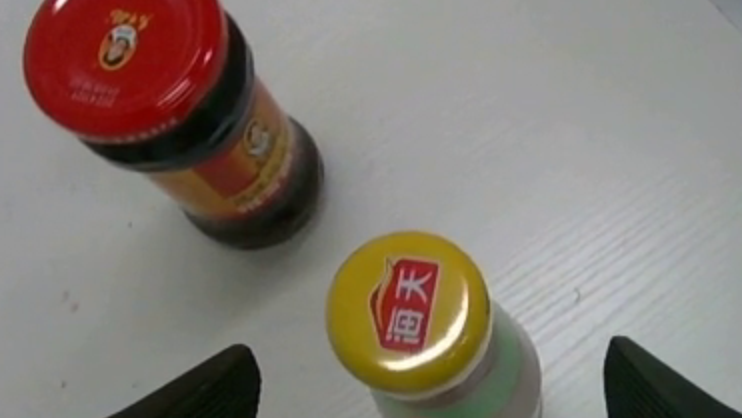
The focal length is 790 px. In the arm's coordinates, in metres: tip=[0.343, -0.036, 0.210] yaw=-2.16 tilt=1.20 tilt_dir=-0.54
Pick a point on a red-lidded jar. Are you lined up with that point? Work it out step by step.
Red-lidded jar: pixel (139, 61)
Spot straight below the gripper: (432, 365)
Offset right in the picture ≈ -0.100 m
Offset up in the picture ≈ 0.108 m
Picture right, in the arm's axes = (cos(yaw), sin(yaw)) = (cos(-2.16), sin(-2.16)) = (-0.556, -0.831)
Picture up, in the arm's axes = (-sin(yaw), cos(yaw)) = (0.831, -0.556)
Move = offset right × picture right + offset up × picture up = -0.100 × (-0.556, -0.831) + 0.108 × (0.831, -0.556) = (0.145, 0.023) m
Goal = tip + move = (0.343, -0.036) + (0.145, 0.023) = (0.488, -0.013) m
Distance to move = √(0.145² + 0.023²) = 0.147 m
Lined up (within 0.02 m)? 0.147 ≥ 0.02, so no
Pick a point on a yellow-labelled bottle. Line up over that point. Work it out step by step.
Yellow-labelled bottle: pixel (449, 367)
Spot straight below the gripper: (432, 365)
Offset right in the picture ≈ 0.004 m
Offset up in the picture ≈ 0.000 m
Picture right, in the arm's axes = (cos(yaw), sin(yaw)) = (cos(-2.16), sin(-2.16)) = (-0.556, -0.831)
Picture up, in the arm's axes = (-sin(yaw), cos(yaw)) = (0.831, -0.556)
Move = offset right × picture right + offset up × picture up = 0.004 × (-0.556, -0.831) + 0.000 × (0.831, -0.556) = (-0.002, -0.003) m
Goal = tip + move = (0.343, -0.036) + (-0.002, -0.003) = (0.341, -0.039) m
Distance to move = √((-0.002)² + (-0.003)²) = 0.004 m
Already lined up (within 0.02 m)? 0.004 < 0.02, so yes
